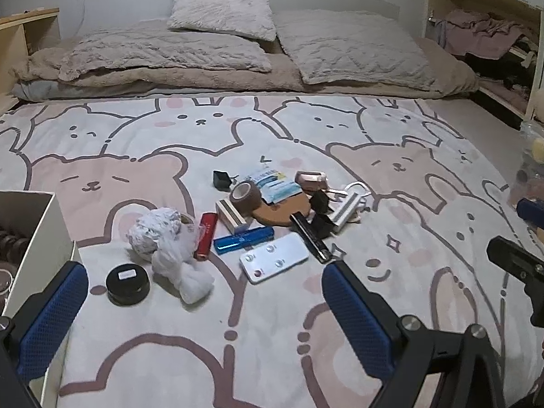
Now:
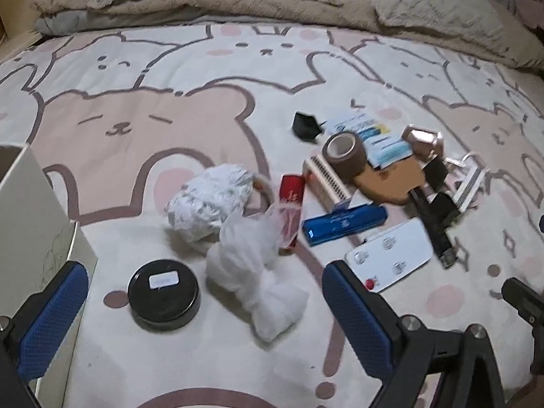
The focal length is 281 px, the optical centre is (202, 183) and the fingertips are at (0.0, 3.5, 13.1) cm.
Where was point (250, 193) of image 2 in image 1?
[180, 225]
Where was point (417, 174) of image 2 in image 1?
[305, 204]
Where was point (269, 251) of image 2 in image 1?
[188, 254]
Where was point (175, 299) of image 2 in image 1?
[135, 286]
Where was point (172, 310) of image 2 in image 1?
[133, 292]
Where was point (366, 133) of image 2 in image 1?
[266, 180]
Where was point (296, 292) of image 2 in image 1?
[207, 277]
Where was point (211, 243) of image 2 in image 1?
[154, 252]
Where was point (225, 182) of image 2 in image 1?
[162, 217]
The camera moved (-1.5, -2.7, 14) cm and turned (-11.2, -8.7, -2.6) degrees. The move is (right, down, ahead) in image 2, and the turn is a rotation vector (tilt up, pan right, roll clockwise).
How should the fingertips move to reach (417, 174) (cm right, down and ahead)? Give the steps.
Match in image 1: (305, 204)
Lens distortion: too large to triangulate
Depth by eye ≈ 22.9 cm
Right of the camera ≈ 22.4 cm
Down from the camera ≈ -0.9 cm
Offset = (right, down, depth) - fingertips = (22.4, -0.9, 22.9) - (0.0, 3.5, 13.1) = (22.4, -4.4, 9.8) cm
Would closing now pinch that exact spot? no
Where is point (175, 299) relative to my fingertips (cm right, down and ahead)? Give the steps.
Match in image 1: (135, 286)
Lens distortion: small
Without the rotation = (135, 286) rotated by (11.2, 8.7, 2.6) degrees = (178, 223)
Disparity in y = 223 - 299 = -76 px
Pixels from centre = 223 - 183 = 40 px
Depth = (focal length * move down - pixels from centre * move ahead) / disparity = (281 * (-2.7) - 40 * 14) / (-76) = (-758.7 - 560) / (-76) = -1318.7 / (-76) = 17.4 cm
Right of the camera ≈ -1.8 cm
Down from the camera ≈ 7.7 cm
Offset = (right, down, depth) - fingertips = (-1.8, 7.7, 17.4) - (0.0, 3.5, 13.1) = (-1.8, 4.2, 4.3) cm
Would closing now pinch that exact spot? no
